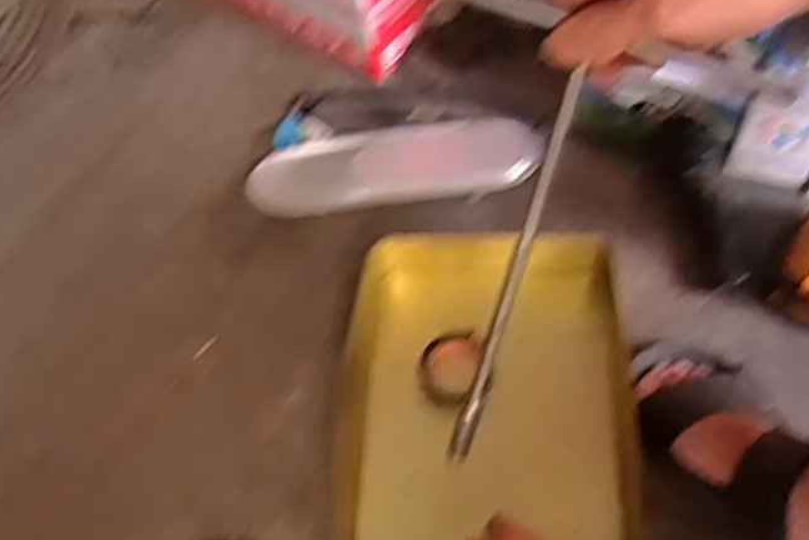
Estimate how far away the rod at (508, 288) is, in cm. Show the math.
Edge pixels: (583, 68), (456, 460)
True span ≈ 23.6 cm
Span in pixels = √((583 - 456)² + (460 - 68)²) = 412 px
Focal length ≈ 800 px
Depth = focal length × true span / span in pixels = 800 × 23.6 / 412 = 45.8 cm
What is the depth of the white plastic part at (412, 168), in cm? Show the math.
Edge pixels: (244, 185), (543, 147)
True span ≈ 28.5 cm
Span in pixels = √((543 - 244)² + (185 - 147)²) = 301 px
Depth = focal length × true span / span in pixels = 800 × 28.5 / 301 = 75.7 cm
